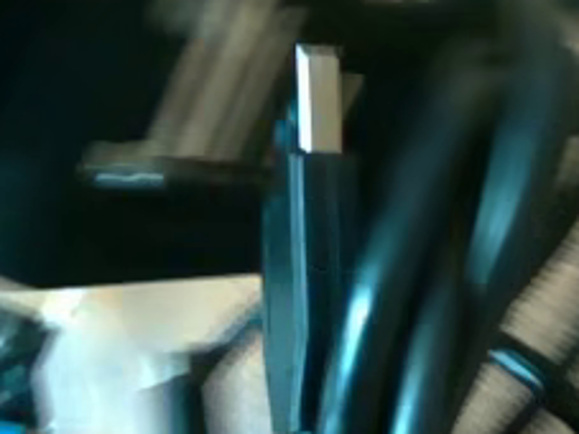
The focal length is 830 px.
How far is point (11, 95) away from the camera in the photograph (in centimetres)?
9.6

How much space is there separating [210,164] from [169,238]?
1.1 cm

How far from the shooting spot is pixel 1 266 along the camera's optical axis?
103mm

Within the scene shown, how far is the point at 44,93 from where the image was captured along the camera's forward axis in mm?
96

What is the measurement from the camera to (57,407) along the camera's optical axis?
31.04 inches

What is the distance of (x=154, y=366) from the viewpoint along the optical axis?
609 millimetres

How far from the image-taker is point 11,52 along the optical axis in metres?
0.094

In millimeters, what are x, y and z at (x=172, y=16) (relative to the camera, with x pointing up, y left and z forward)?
(23, 13, 99)

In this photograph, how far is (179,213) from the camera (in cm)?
11.1

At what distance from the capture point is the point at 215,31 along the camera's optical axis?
0.336ft

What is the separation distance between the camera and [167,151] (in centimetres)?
10.6

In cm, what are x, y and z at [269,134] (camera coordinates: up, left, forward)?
(1.1, 0.2, 11.3)

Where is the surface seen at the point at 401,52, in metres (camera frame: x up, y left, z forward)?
(0.022, -0.016, 0.113)
